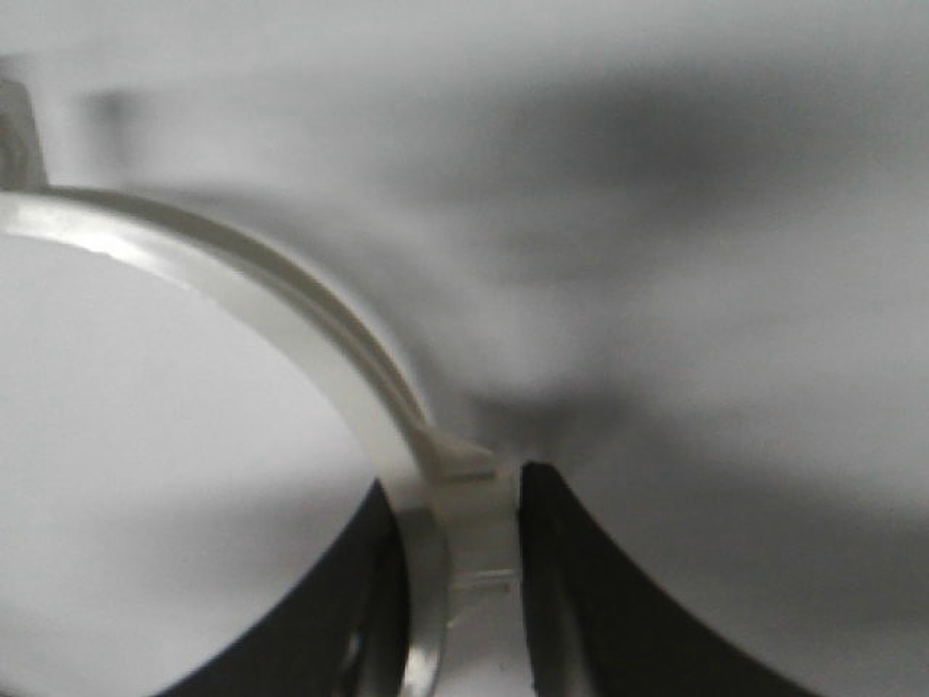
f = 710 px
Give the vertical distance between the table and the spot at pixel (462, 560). about 3.4 centimetres
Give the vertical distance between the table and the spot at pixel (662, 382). about 0.0 centimetres
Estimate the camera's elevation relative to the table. about 12.4 centimetres
